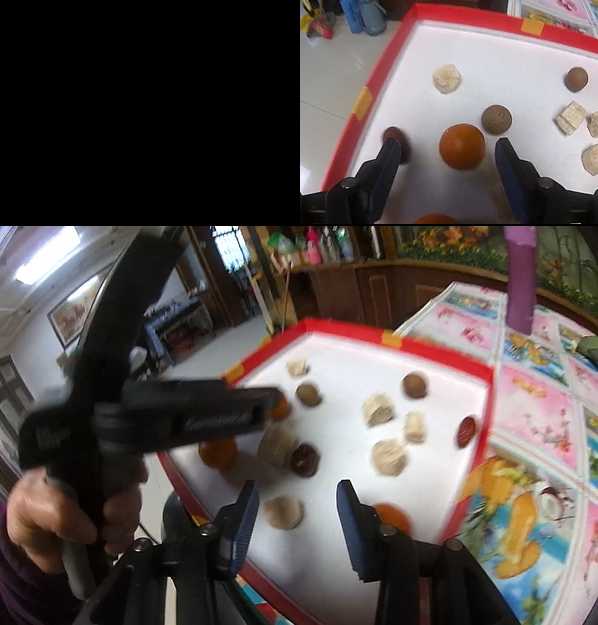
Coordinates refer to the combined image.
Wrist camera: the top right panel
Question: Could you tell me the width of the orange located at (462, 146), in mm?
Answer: Best guess: 31 mm.

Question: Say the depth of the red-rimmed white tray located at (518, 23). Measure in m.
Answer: The depth is 0.216 m.

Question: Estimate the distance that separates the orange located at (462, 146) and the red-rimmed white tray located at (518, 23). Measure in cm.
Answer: Around 15.4 cm.

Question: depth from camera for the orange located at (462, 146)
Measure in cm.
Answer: 12.9 cm.

